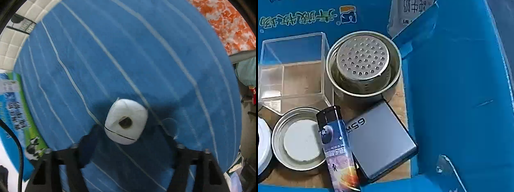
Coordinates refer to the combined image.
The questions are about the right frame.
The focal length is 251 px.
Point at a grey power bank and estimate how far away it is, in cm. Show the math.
Pixel: (383, 143)
Endpoints: (360, 114), (394, 169)
Size in pixels = sqrt((394 - 360)^2 + (169 - 114)^2) = 65 px
True size: about 5.8 cm
Depth = focal length * true size / size in pixels = 251 * 5.8 / 65 = 22.4 cm
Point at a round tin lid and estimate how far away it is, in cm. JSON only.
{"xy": [300, 139], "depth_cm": 23.9}
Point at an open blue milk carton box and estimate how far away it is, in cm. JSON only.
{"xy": [465, 102], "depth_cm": 19.0}
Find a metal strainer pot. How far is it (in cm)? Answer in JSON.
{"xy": [364, 67], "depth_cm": 21.5}
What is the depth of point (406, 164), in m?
0.24
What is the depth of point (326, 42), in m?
0.24
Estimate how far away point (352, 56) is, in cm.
21.7
